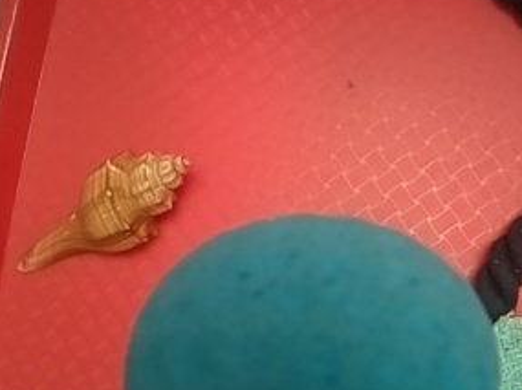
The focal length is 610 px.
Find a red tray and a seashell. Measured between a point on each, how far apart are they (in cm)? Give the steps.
Red tray: at (273, 24), depth ≈ 24.4 cm
Seashell: at (127, 191), depth ≈ 22.1 cm
Offset in the image plane ≈ 8.8 cm
Depth offset = 24.4 − 22.1 = 2.3 cm
Straight-line distance = √(offset in the image plane² + depth offset²) = √(8.8² + 2.3²) = 9.1 cm
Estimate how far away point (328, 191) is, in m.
0.240
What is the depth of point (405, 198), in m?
0.238
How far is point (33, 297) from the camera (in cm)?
24.9
